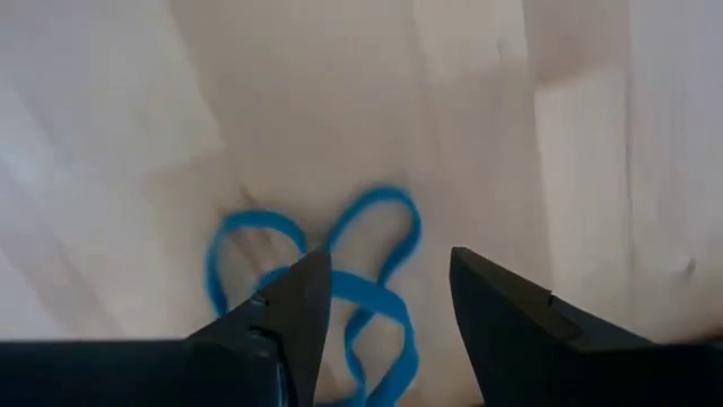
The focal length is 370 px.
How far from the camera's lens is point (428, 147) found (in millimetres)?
179

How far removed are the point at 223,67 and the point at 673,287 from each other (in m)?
0.278

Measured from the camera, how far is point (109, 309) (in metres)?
0.197

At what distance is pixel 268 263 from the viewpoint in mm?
194

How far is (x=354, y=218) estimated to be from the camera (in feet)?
0.619

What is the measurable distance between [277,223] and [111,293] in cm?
9.9

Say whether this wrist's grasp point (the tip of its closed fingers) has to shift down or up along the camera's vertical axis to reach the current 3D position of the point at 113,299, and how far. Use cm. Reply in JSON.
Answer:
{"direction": "down", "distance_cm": 3.3}

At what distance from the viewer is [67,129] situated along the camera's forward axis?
163 mm

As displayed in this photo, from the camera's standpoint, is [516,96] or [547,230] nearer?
[516,96]

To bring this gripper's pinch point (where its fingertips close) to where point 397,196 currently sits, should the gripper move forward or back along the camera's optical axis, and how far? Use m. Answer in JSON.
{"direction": "forward", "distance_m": 0.076}

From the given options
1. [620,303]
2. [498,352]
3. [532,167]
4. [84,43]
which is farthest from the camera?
[620,303]

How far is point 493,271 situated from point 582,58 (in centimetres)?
13.8

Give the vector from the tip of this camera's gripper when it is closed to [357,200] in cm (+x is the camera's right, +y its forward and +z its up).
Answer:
(-1.2, 7.6, 2.0)

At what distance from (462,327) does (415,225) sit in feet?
0.333

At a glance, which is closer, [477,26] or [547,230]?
[477,26]

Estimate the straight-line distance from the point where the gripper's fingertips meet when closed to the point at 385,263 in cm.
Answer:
9.1

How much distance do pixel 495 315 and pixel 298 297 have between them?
1.57 inches

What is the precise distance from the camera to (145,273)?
0.191 metres

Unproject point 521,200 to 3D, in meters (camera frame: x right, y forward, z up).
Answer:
(0.084, 0.192, 0.001)

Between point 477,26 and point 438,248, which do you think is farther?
point 438,248

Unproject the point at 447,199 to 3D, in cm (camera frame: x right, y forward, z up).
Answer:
(4.5, 18.9, 0.2)

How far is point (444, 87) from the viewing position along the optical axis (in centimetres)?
16.9

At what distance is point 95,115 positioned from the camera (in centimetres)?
16.2

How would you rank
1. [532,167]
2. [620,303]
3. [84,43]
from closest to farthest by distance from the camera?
1. [84,43]
2. [532,167]
3. [620,303]

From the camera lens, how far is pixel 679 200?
19.9 centimetres

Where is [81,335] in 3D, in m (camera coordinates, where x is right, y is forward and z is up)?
(-0.154, 0.201, -0.073)

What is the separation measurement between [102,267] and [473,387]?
0.228 m
